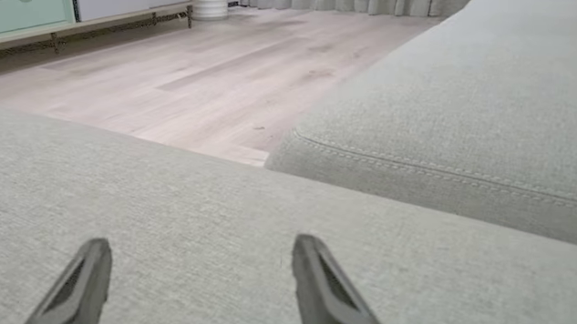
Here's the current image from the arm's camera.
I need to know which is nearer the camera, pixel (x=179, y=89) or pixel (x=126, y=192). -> pixel (x=126, y=192)
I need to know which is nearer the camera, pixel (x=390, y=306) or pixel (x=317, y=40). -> pixel (x=390, y=306)
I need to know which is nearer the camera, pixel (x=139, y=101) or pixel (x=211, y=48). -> pixel (x=139, y=101)
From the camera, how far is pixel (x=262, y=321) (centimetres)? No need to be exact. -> about 14 centimetres
